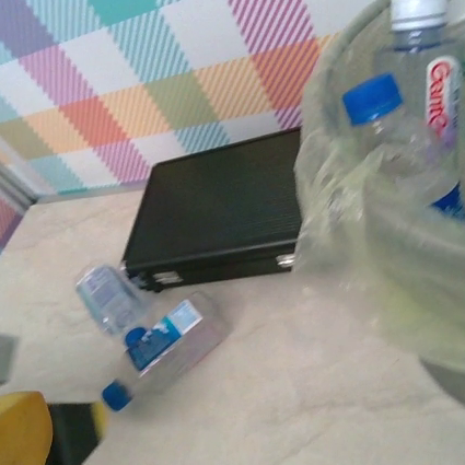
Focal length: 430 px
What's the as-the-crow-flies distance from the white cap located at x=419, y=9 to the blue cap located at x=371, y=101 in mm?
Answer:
69 millimetres.
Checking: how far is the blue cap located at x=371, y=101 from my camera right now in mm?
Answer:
233 millimetres.
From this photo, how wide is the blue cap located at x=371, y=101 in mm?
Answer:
20 millimetres.
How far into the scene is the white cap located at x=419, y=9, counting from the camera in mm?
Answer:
248 millimetres.
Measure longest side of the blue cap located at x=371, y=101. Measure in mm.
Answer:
29 millimetres.
